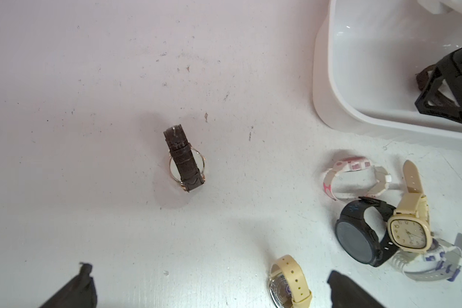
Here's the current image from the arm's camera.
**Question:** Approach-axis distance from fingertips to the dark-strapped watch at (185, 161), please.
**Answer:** 13.6cm

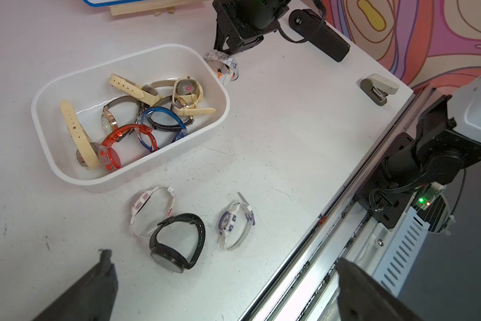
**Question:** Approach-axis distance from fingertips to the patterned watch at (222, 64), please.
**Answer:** 34.8cm

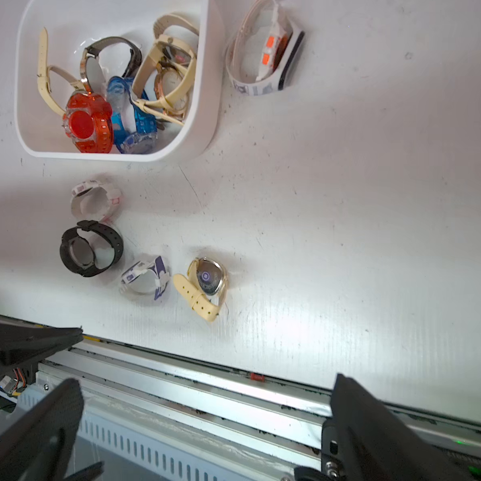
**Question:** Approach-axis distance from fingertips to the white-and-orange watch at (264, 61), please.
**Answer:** 20.9cm

